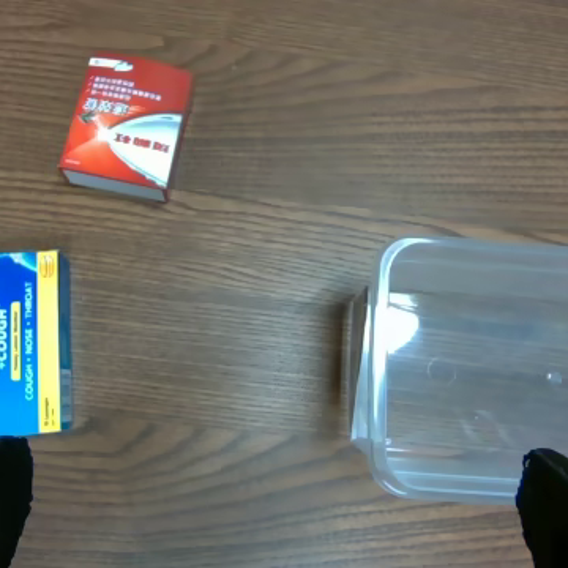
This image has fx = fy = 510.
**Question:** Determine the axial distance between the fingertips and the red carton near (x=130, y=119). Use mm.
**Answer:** 278

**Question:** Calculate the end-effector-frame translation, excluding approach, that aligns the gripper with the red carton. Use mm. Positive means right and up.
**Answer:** (-94, 23)

